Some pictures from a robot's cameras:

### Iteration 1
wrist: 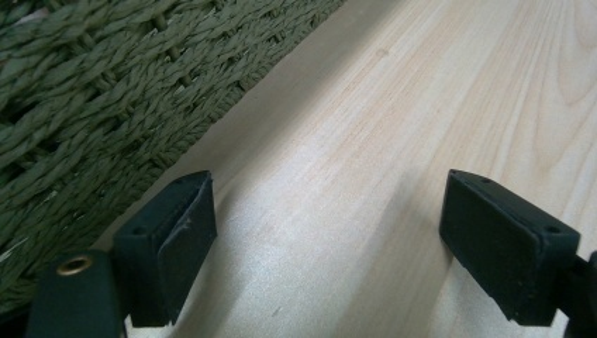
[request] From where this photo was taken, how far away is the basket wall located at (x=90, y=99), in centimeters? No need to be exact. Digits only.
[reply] 8
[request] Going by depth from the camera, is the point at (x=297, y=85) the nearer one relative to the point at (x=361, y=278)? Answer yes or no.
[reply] No.

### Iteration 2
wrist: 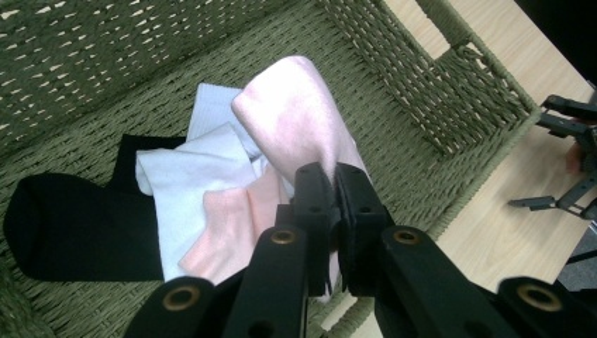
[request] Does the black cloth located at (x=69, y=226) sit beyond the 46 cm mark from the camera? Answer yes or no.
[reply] No.

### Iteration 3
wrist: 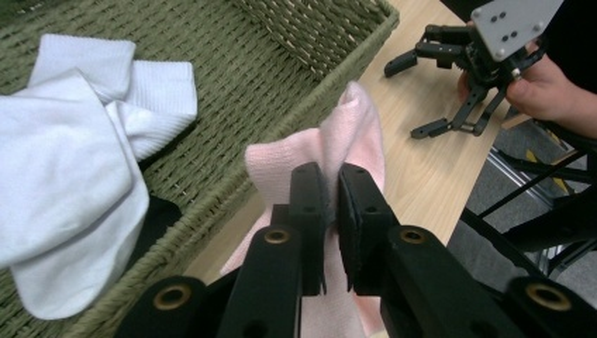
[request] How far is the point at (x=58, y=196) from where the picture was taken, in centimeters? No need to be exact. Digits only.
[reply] 19
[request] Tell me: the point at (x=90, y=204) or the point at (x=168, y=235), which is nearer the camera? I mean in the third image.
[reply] point at (x=168, y=235)
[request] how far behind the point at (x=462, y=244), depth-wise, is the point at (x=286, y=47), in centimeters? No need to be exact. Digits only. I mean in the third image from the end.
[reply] 6
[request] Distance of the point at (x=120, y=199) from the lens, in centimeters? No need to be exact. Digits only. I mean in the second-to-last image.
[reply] 23
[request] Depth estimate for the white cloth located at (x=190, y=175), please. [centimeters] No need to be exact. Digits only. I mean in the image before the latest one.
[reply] 24
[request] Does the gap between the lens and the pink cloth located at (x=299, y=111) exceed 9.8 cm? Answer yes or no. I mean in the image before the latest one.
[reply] Yes.
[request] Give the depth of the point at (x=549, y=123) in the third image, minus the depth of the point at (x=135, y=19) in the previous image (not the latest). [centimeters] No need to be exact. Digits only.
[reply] 14
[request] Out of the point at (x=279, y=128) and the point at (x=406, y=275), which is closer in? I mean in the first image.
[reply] point at (x=406, y=275)
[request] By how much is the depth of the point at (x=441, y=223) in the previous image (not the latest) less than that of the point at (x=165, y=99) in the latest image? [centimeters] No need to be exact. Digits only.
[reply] 7
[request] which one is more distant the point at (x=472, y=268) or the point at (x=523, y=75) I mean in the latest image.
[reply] point at (x=472, y=268)
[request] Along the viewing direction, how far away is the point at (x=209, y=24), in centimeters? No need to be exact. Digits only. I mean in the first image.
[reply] 9
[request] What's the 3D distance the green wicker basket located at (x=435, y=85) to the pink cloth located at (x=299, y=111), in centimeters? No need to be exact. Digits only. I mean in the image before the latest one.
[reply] 22
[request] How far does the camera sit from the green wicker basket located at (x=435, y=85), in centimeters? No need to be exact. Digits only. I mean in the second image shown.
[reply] 29
